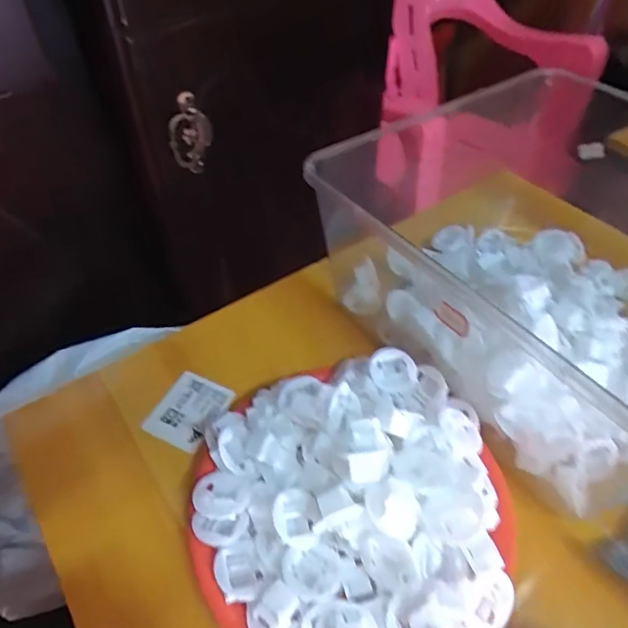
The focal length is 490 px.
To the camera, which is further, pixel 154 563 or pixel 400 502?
pixel 154 563

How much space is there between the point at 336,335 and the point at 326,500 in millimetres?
198

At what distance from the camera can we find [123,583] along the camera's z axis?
0.31 meters

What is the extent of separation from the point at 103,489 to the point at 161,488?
0.137 feet

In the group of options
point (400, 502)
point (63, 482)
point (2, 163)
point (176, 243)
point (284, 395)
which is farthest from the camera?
point (176, 243)

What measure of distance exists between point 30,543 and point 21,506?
1.70 inches

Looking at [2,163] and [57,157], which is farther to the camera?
[57,157]

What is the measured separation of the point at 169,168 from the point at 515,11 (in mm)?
1105

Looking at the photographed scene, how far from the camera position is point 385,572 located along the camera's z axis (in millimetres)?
266

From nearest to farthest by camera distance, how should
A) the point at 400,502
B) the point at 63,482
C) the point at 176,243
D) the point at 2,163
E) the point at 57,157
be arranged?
the point at 400,502
the point at 63,482
the point at 2,163
the point at 57,157
the point at 176,243

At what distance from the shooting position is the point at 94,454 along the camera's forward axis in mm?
362

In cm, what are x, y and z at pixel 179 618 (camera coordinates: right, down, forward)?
(-8.8, 19.9, 31.9)

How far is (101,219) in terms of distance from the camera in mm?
776

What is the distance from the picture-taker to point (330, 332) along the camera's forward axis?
0.45 meters

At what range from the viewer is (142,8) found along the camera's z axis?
0.48 m

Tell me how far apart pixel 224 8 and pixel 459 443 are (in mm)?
476

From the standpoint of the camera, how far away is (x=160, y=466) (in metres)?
0.35

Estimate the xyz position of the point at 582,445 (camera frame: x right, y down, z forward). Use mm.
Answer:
(175, 86, 318)

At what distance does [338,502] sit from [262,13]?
49.9cm

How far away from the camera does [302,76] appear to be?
2.137 ft

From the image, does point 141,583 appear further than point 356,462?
Yes

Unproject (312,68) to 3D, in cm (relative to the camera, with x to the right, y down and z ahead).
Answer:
(-0.2, -32.4, 64.1)

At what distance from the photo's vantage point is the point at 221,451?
306 millimetres
